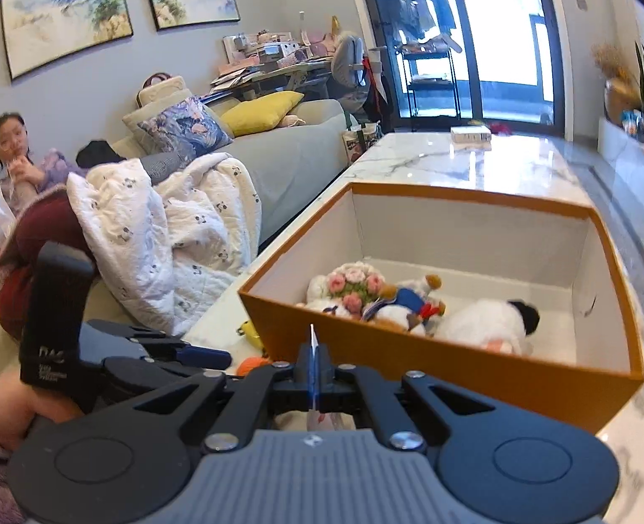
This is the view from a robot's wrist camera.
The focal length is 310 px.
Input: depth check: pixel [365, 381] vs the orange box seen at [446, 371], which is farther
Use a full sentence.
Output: Of pixel [365, 381] and the orange box seen at [446, 371], the one farther from the camera is the orange box seen at [446, 371].
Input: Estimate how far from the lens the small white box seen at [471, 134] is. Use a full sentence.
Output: The camera depth at the small white box seen at [471, 134] is 79.2cm.
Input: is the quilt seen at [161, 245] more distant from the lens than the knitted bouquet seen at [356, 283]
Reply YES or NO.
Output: YES
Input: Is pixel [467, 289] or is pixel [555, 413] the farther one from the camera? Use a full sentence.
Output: Depth comparison of pixel [467, 289] and pixel [555, 413]: the farther is pixel [467, 289].
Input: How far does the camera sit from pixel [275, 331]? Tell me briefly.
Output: The distance between the lens and pixel [275, 331] is 24.1cm.
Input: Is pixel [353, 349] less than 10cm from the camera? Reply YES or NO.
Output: NO
